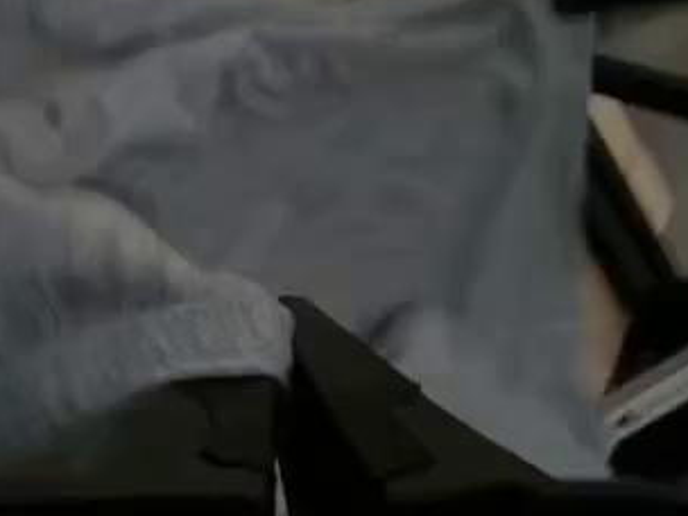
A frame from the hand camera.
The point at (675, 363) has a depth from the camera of twenty-one inches.
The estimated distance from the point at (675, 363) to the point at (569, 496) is twenty-one inches.
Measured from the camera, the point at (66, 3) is ten inches away.
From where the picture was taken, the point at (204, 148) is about twelve inches away.
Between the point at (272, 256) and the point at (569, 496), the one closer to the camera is the point at (569, 496).
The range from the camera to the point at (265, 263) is thirteen inches.
